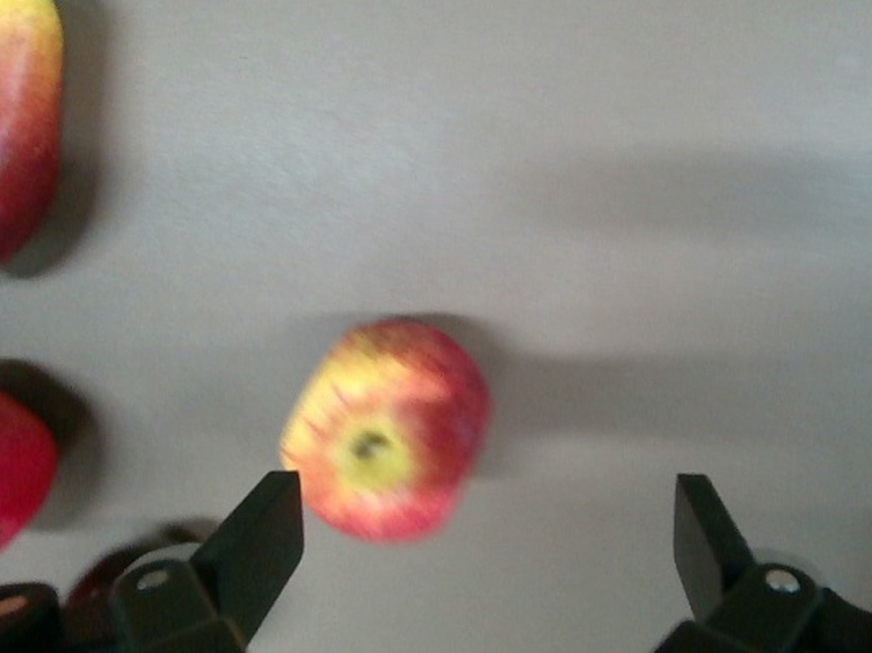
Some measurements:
Lateral offset direction of the apple relative to the TCP: left or right?
Answer: Left.
How far forward until the jaws are level with the apple? In inches, please.
Answer: Approximately 1.5 inches.
